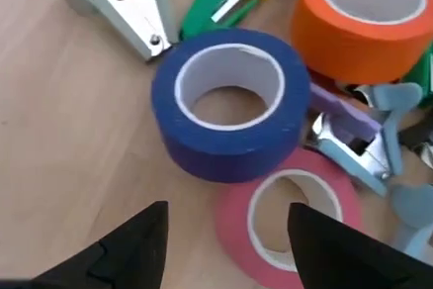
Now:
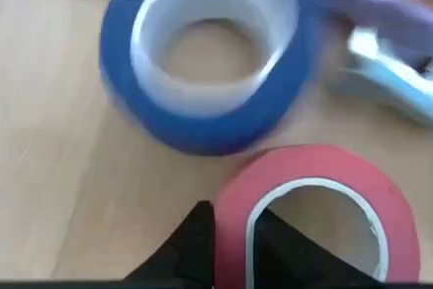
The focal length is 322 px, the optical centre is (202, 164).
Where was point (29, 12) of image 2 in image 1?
[72, 76]
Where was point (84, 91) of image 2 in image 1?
[108, 139]
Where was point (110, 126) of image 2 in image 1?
[125, 168]
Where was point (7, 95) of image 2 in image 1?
[45, 137]
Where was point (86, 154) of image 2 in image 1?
[104, 189]
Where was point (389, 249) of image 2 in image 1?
hidden
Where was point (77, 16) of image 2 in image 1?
[109, 83]
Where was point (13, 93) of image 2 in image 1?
[50, 136]
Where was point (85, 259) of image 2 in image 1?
hidden
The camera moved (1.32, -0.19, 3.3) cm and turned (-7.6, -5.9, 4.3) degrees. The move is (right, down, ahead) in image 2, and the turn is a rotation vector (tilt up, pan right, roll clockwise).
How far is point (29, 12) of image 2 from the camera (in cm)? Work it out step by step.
In image 1: (72, 76)
Lens distortion: small
Corrected for the turn = (72, 76) rotated by (7.6, 5.9, -4.3) degrees = (97, 41)
Parallax in x = 97 - 29 = 68 px
Pixels from centre = 97 - 202 = -105 px
Depth = (focal length * move right - pixels from centre * move ahead) / parallax = (322 * 1.32 - (-105) * 3.3) / 68 = (425.04 - (-346.5)) / 68 = 771.54 / 68 = 11.3 cm
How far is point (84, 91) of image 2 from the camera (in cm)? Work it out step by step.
In image 1: (108, 139)
Lens distortion: small
Corrected for the turn = (108, 139) rotated by (7.6, 5.9, -4.3) degrees = (139, 102)
Parallax in x = 139 - 84 = 55 px
Pixels from centre = 139 - 202 = -63 px
Depth = (focal length * move right - pixels from centre * move ahead) / parallax = (322 * 1.32 - (-63) * 3.3) / 55 = (425.04 - (-207.9)) / 55 = 632.94 / 55 = 11.5 cm
